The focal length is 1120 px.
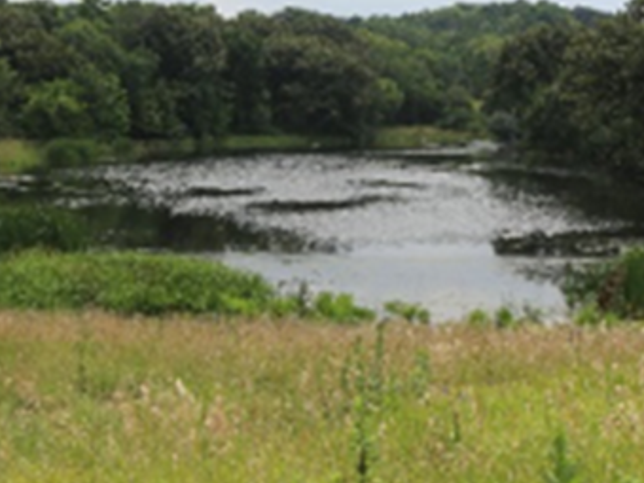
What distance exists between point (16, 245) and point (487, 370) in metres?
20.9

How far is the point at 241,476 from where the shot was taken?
18.4 ft

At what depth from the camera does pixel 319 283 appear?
91.0 ft

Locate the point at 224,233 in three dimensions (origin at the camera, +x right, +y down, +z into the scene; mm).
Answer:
(-3217, -258, 37263)

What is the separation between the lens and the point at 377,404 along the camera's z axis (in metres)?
6.85

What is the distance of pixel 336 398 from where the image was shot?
25.4 feet

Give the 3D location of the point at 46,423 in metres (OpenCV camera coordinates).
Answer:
(-1.95, 1.28, 8.10)

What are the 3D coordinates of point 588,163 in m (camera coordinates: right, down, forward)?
(17.02, -4.95, 70.72)

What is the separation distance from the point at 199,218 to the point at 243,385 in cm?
3215

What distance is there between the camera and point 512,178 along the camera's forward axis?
197ft

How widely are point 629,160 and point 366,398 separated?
59045 millimetres

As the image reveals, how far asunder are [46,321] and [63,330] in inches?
68.7

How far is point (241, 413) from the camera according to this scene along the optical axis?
291 inches

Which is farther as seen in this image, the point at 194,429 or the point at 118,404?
the point at 118,404

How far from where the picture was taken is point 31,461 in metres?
7.02

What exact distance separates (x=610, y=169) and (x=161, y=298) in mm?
47764

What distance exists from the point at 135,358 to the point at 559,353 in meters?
4.78

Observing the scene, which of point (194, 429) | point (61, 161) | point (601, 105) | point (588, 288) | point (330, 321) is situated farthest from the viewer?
point (61, 161)

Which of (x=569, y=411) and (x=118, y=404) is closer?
(x=569, y=411)

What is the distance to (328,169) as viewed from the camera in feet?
226

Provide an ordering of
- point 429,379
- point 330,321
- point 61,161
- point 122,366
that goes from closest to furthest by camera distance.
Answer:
point 429,379, point 122,366, point 330,321, point 61,161

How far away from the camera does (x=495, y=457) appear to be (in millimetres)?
5708

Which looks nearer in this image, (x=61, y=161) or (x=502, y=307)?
(x=502, y=307)
